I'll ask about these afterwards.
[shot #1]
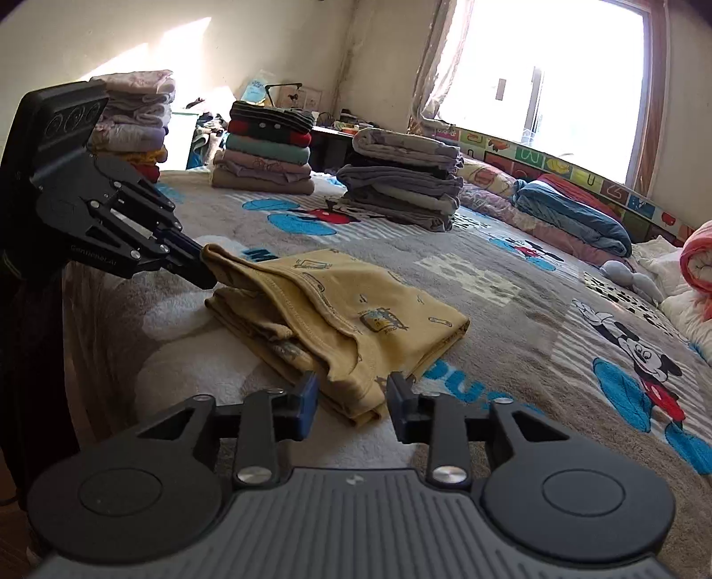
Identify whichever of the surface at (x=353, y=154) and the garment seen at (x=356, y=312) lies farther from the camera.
Farther: the surface at (x=353, y=154)
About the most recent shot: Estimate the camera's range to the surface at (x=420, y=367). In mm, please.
Roughly 236 mm.
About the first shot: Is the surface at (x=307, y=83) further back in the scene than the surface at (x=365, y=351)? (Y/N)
Y.
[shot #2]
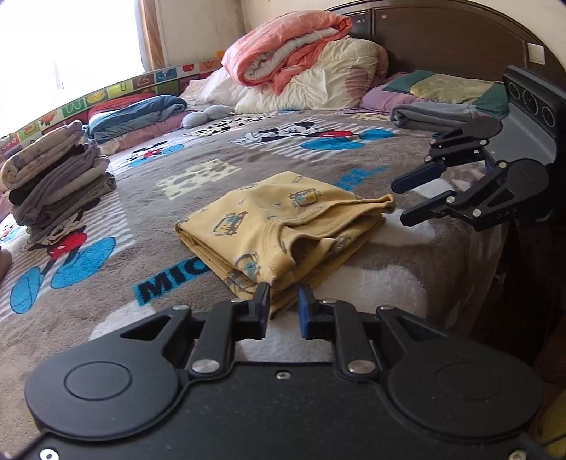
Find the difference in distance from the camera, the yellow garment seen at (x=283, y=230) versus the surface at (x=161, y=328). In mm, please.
Looks like 126 mm.
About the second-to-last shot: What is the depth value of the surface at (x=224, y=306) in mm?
It's roughly 246 mm from the lens.
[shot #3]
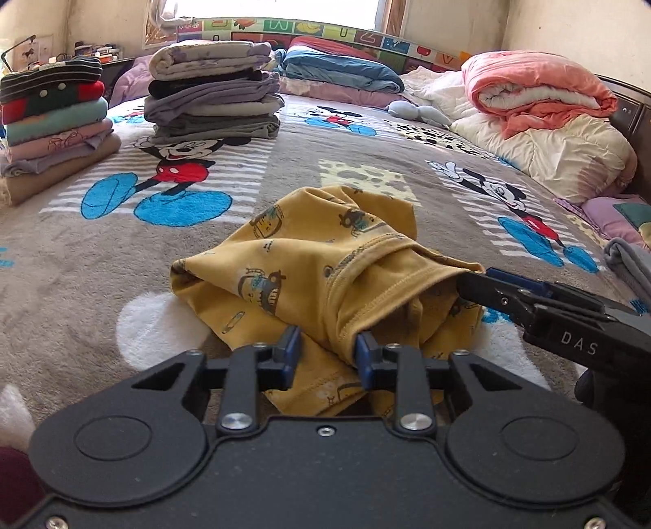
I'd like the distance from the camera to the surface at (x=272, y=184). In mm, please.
Its depth is about 377 mm.
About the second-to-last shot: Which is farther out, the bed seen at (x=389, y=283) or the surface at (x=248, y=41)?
The surface at (x=248, y=41) is further away.
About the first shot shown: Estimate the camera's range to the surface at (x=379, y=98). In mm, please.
Looks like 2101 mm.
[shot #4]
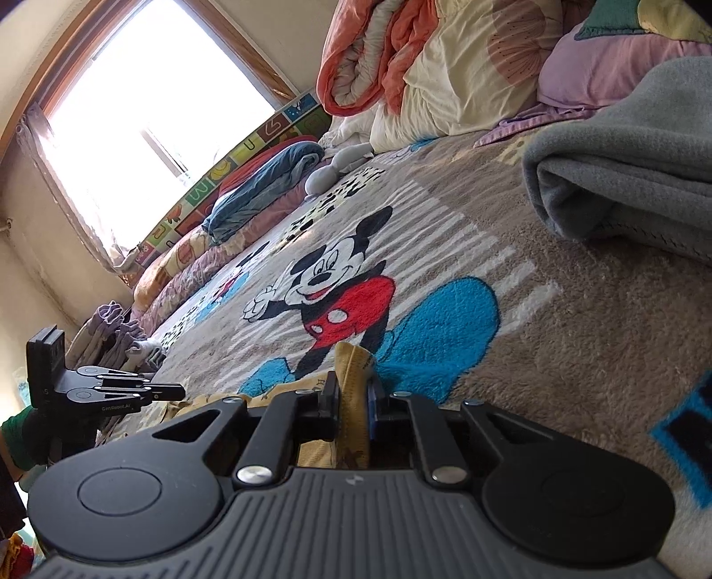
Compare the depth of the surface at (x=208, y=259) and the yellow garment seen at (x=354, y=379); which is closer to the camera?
The yellow garment seen at (x=354, y=379), it seems.
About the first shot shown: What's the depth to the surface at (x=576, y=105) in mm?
The depth is 1368 mm.
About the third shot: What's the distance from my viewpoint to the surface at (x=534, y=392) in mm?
The depth is 61 mm.
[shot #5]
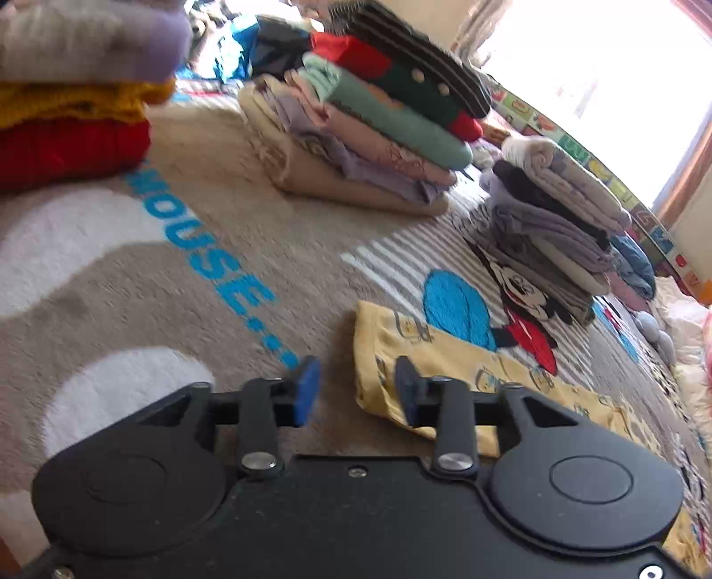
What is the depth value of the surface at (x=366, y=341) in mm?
Approximately 188 mm.
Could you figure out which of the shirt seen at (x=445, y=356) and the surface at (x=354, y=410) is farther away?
The shirt seen at (x=445, y=356) is the more distant one.
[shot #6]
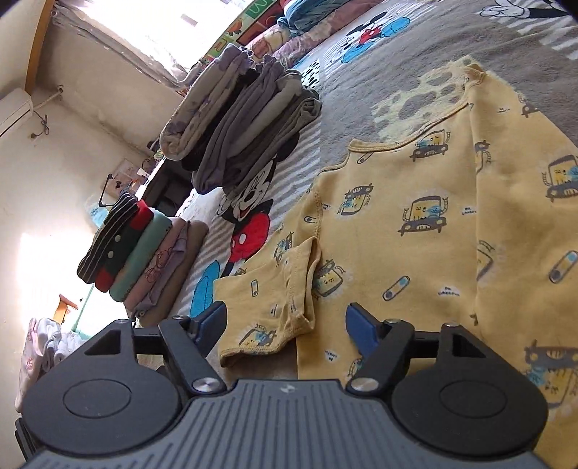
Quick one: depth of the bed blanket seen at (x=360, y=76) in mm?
354 mm.
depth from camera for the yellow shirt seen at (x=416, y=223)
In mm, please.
Roughly 158 mm.
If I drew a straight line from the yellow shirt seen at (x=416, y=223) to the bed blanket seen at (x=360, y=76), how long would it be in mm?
Best guess: 321 mm.
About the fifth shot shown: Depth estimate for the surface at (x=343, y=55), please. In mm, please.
The surface at (x=343, y=55) sits about 254 mm away.
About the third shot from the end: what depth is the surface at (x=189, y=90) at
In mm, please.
The camera is 1458 mm from the surface at (x=189, y=90).
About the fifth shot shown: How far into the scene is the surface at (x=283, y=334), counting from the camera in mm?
It's roughly 173 mm from the lens.
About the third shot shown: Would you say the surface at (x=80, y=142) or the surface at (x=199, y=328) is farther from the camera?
That's the surface at (x=80, y=142).
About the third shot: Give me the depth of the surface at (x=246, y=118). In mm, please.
Approximately 540 mm.
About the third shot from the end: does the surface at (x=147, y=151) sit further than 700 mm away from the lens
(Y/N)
Y.
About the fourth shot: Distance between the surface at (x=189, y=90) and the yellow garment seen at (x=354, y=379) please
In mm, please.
Straight line: 2047 mm.
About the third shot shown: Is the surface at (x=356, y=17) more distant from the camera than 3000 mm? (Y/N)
N.
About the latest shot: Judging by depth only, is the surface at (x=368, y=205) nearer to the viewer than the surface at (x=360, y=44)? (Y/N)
Y.
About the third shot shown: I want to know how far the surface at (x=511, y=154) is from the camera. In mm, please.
It's about 796 mm away.
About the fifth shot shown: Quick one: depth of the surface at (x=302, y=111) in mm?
Looks like 283 mm.
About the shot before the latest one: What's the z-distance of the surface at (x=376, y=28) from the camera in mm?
Approximately 242 mm.
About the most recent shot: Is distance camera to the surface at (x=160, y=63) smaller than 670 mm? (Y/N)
N.
